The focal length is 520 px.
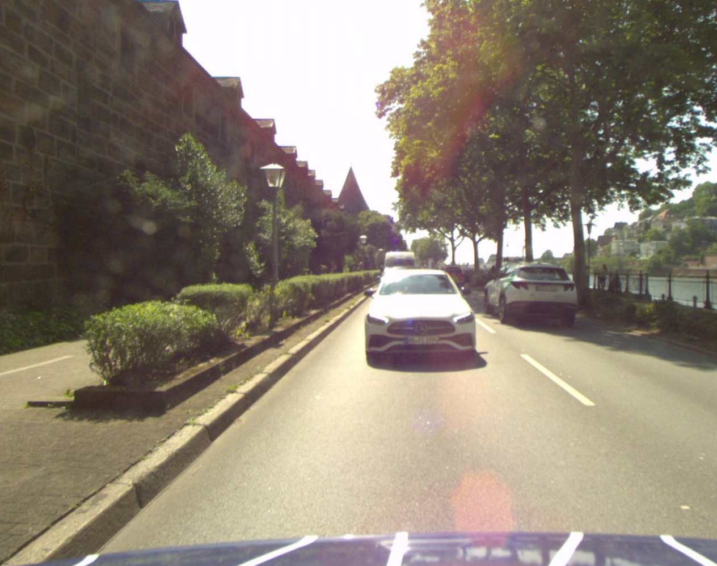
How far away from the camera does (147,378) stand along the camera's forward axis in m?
5.44

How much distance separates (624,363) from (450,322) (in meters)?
3.29

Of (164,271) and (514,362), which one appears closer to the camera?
(514,362)

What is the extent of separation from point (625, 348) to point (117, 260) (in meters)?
11.6

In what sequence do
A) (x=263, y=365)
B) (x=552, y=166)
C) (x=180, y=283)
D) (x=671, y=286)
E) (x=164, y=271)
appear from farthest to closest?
(x=552, y=166)
(x=671, y=286)
(x=180, y=283)
(x=164, y=271)
(x=263, y=365)

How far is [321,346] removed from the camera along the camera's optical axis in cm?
1074

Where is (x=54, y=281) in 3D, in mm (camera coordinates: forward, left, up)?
(12152, 6657, 50)

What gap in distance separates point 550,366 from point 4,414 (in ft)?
23.5

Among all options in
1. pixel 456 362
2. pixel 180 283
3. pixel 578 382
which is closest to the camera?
pixel 578 382

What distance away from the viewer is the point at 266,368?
24.9 ft

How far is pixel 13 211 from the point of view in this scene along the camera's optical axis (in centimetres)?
1096

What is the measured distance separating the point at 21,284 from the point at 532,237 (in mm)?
28779

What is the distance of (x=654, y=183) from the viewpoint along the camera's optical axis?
3251 centimetres

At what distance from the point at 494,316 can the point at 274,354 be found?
7.98 meters

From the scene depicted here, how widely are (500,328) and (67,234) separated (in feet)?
34.2

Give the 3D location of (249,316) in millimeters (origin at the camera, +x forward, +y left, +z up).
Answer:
(8958, 1779, -573)

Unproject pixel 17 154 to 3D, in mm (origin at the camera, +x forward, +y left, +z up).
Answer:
(10993, 6752, 2583)

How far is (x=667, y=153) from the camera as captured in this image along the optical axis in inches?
1023

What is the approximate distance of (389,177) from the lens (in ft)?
149

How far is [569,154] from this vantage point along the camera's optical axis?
26199 mm

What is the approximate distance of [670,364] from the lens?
856 cm

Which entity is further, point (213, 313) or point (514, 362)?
point (514, 362)

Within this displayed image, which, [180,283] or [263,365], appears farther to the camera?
[180,283]
